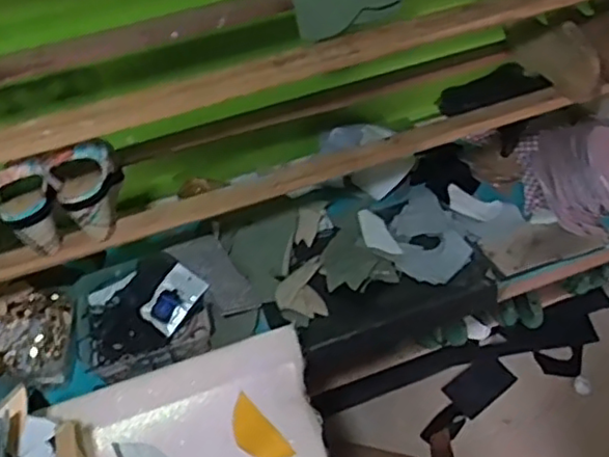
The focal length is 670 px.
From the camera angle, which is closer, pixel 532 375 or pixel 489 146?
pixel 489 146

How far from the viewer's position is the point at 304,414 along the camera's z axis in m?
0.881

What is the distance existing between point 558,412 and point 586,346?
20.1 centimetres

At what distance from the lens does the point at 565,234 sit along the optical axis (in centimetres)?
116.3

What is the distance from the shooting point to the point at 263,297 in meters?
1.131

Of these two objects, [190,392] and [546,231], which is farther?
[546,231]

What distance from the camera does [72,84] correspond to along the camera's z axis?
1130mm

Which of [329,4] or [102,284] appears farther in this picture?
[102,284]

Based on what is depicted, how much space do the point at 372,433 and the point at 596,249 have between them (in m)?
0.811

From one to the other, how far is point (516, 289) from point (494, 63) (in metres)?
0.425

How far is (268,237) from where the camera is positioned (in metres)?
1.191

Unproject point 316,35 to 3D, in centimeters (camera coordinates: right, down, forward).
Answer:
(2.1, -31.6, 108.0)

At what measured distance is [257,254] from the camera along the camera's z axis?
117.6cm

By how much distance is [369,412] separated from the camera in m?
1.720

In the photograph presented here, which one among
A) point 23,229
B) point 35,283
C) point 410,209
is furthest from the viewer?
point 410,209

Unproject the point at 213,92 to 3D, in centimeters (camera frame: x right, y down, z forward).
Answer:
(-11.6, -17.4, 85.0)

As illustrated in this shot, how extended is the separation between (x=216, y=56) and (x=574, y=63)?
1.837ft

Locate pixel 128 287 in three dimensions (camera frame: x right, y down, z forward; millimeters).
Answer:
(-294, 97, 1133)

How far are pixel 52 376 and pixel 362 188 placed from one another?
631mm

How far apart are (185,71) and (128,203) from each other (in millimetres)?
380

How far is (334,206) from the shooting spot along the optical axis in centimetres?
125.0

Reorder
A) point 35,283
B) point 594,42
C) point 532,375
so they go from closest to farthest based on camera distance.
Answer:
1. point 594,42
2. point 35,283
3. point 532,375

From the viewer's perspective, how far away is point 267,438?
0.852 metres
